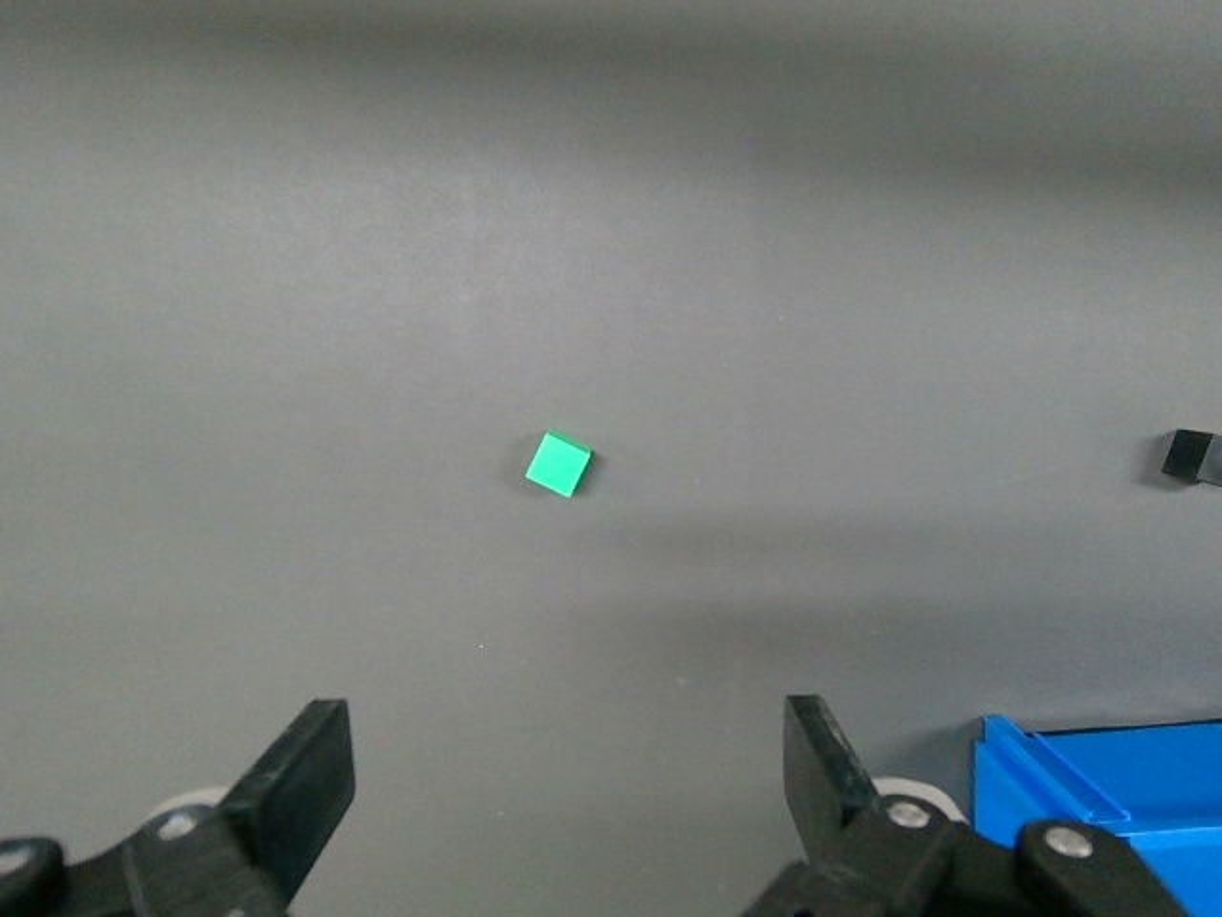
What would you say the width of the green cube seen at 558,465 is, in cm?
approximately 4.3 cm
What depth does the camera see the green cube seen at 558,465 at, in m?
approximately 0.551 m
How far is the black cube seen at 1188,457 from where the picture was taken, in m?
approximately 0.558 m
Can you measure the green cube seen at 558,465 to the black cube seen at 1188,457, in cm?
approximately 47.9 cm
